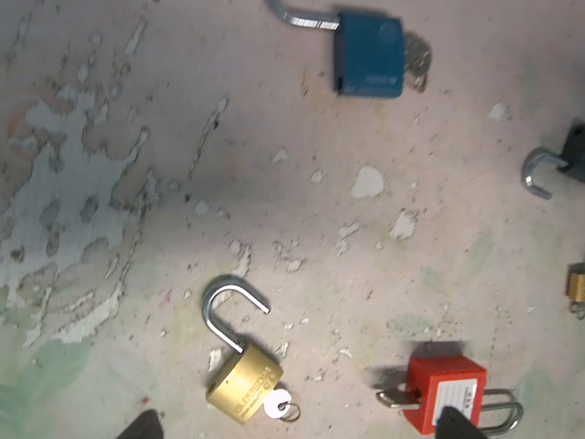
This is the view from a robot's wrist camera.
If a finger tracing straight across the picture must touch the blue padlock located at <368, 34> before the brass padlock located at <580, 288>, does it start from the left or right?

Left

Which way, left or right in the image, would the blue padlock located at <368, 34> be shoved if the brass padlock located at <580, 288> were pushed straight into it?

Left

